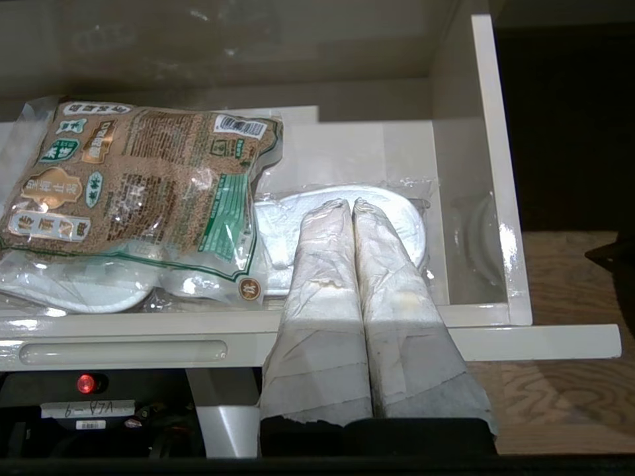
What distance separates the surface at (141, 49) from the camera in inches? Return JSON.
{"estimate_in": 17.1}
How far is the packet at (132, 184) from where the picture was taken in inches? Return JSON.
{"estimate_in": 16.9}
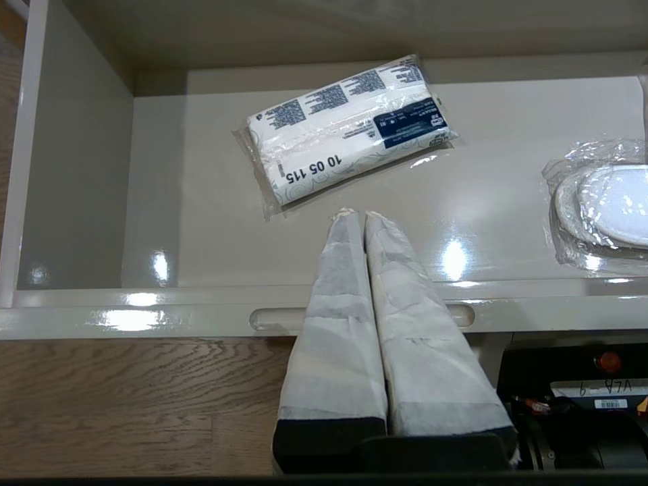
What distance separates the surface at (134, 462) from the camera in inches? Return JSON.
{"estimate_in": 31.1}
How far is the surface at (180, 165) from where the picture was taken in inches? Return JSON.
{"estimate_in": 18.8}
